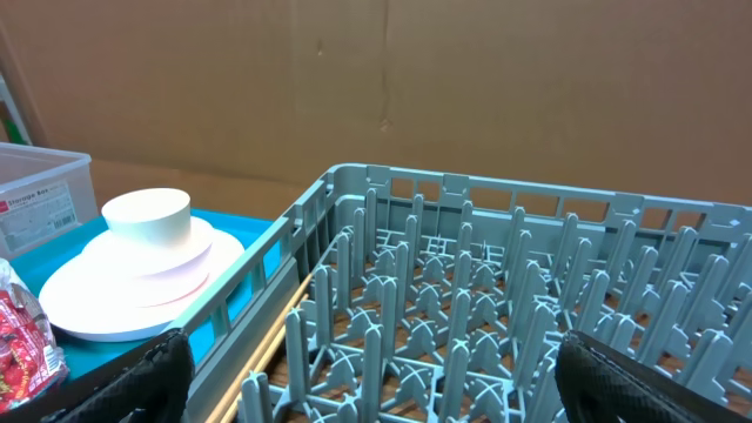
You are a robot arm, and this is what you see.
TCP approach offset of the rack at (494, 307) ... 8.5in.
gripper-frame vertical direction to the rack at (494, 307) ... Down.
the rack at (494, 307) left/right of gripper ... Right.
